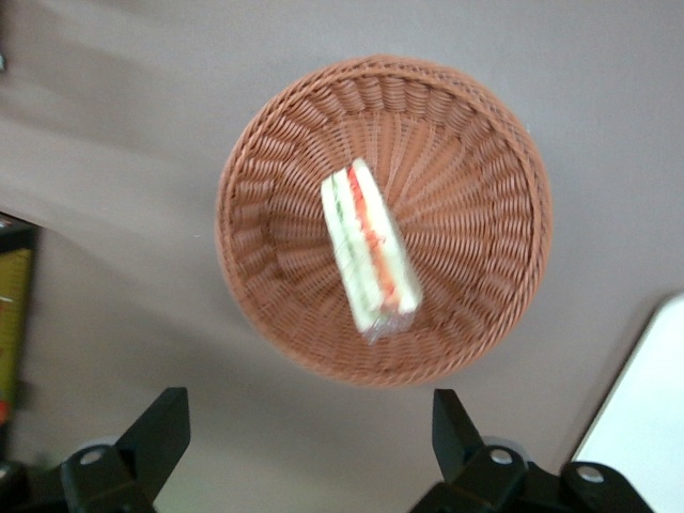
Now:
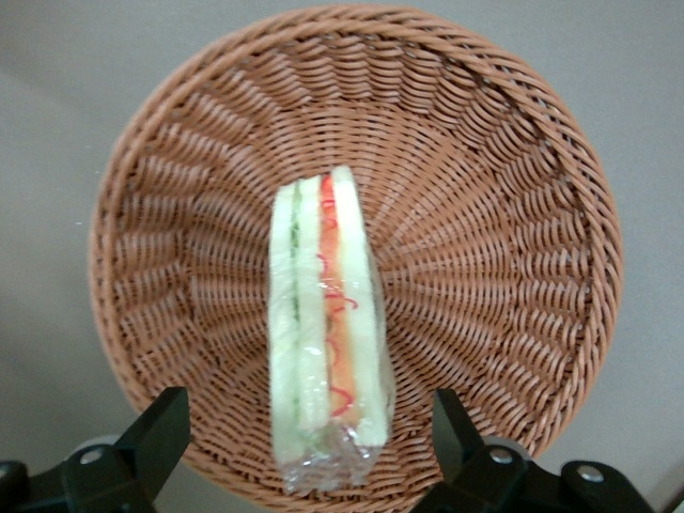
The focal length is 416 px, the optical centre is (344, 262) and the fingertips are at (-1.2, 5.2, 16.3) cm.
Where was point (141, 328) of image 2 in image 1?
[256, 291]
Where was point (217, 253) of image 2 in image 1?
[290, 233]
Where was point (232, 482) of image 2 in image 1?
[334, 374]
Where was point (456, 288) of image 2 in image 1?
[450, 220]
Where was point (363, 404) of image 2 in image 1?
[399, 290]
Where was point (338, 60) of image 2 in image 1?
[340, 95]
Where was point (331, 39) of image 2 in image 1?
[334, 84]
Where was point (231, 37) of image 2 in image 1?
[274, 99]
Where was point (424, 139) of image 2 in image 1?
[406, 128]
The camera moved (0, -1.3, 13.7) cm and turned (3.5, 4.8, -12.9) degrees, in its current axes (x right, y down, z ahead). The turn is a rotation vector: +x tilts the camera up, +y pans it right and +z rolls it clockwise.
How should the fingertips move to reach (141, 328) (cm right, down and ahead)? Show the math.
In image 1: (256, 291)
Lens distortion: small
Without the rotation = (256, 291) rotated by (-3.5, -4.8, 12.9) degrees = (211, 292)
Shift in x = 211 - 141 = 70 px
Pixels from centre = 211 - 344 = -133 px
Depth = (focal length × move right - pixels from centre × move ahead) / shift = (416 × 0 - (-133) × 13.7) / 70 = (0 - (-1822.1)) / 70 = 1822.1 / 70 = 26.0 cm
Right of the camera = (x - centre x) × depth / focal length = (141 - 344) × 26.0 / 416 = -12.7 cm
Down from the camera = (y - centre y) × depth / focal length = (328 - 262) × 26.0 / 416 = 4.1 cm
From the fingertips = (right, down, depth) - fingertips = (-12.7, 4.1, 26.0) - (-1.2, 5.2, 16.3) = (-11.5, -1.1, 9.7) cm
Between the fingers? no
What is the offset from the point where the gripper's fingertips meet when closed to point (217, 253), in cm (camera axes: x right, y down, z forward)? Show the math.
In image 1: (290, 233)
Lens distortion: small
Without the rotation = (290, 233) rotated by (-3.5, -4.8, 12.9) degrees = (260, 243)
Shift in x = 260 - 217 = 43 px
Pixels from centre = 260 - 344 = -84 px
Depth = (focal length × move right - pixels from centre × move ahead) / shift = (416 × 0 - (-84) × 13.7) / 43 = (0 - (-1150.8)) / 43 = 1150.8 / 43 = 26.8 cm
Right of the camera = (x - centre x) × depth / focal length = (217 - 344) × 26.8 / 416 = -8.2 cm
Down from the camera = (y - centre y) × depth / focal length = (253 - 262) × 26.8 / 416 = -0.6 cm
From the fingertips = (right, down, depth) - fingertips = (-8.2, -0.6, 26.8) - (-1.2, 5.2, 16.3) = (-7.0, -5.8, 10.5) cm
Between the fingers? no
